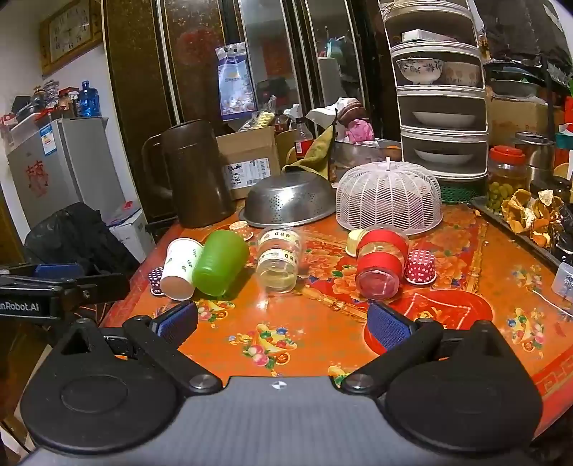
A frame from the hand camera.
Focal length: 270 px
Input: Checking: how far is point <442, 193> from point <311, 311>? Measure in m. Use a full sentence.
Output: The vector from point <442, 193> to point <311, 311> has a length of 0.435 meters.
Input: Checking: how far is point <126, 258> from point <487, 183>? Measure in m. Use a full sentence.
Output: The vector from point <126, 258> to point <487, 183> has a length of 1.322 meters.
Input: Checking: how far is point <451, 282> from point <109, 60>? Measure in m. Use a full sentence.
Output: The vector from point <451, 282> to point <109, 60> has a length of 1.584 meters.
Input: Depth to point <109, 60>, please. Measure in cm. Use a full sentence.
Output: The z-distance from the camera to point <109, 60> is 90.5 centimeters.
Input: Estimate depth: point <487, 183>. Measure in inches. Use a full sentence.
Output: The distance from the camera to point <487, 183> is 17.6 inches.
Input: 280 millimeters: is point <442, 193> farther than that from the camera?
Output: Yes.
